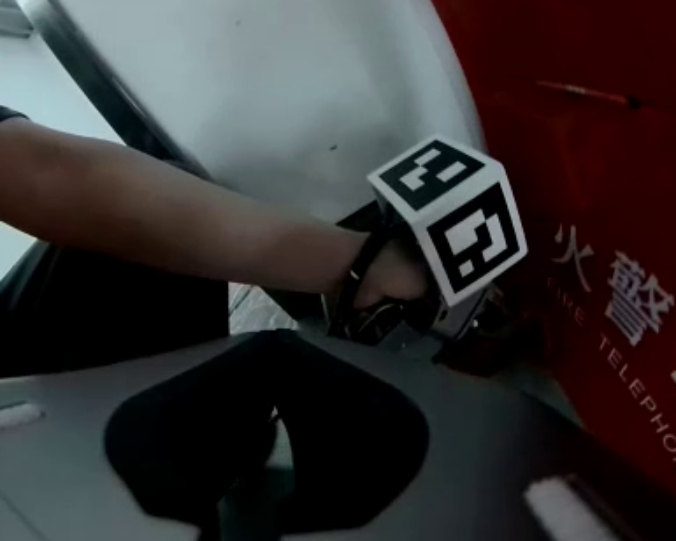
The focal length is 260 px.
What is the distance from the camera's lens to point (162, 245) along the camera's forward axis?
14.9cm

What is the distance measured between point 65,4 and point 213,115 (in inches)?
12.90

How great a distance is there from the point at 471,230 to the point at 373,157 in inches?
12.41

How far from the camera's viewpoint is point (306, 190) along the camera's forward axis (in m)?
0.43

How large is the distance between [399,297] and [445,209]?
77 mm

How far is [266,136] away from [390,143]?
0.21 m

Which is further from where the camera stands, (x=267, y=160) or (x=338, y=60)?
(x=267, y=160)

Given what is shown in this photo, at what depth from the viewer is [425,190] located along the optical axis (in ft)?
0.49

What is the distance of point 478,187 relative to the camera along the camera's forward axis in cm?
13.7

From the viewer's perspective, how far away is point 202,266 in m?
0.17

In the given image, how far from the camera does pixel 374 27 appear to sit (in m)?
0.29

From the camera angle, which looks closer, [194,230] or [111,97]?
[194,230]

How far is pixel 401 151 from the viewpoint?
16.59 inches

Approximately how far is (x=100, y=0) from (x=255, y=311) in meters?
0.72

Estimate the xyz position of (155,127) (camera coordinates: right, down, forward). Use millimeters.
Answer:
(-282, -214, 305)

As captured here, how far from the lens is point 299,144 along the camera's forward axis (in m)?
0.38

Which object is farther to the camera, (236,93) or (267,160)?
(267,160)

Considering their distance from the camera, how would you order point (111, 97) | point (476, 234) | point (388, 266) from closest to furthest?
1. point (476, 234)
2. point (388, 266)
3. point (111, 97)

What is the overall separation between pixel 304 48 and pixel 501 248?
35.5 centimetres

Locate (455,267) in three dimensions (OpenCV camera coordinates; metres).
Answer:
(0.069, 0.000, 0.157)

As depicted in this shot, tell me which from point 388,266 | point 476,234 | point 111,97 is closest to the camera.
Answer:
point 476,234

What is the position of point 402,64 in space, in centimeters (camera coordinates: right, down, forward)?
(11.6, -30.5, 33.1)

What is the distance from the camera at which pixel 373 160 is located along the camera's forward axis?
420 mm
